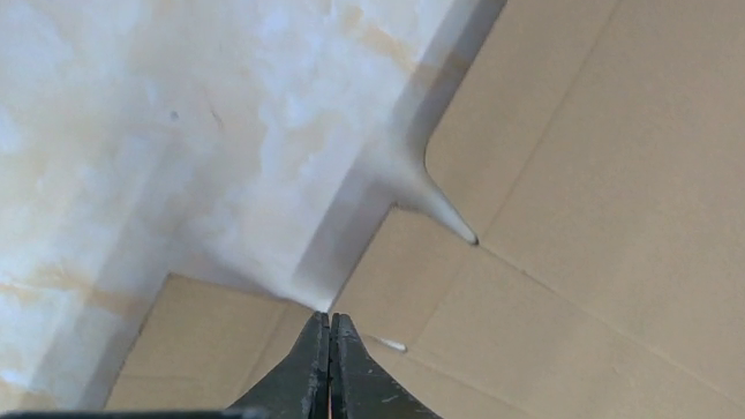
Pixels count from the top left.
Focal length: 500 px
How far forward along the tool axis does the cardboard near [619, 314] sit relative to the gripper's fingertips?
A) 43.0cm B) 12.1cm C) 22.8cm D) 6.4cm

D)

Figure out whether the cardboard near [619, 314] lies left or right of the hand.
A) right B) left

A)

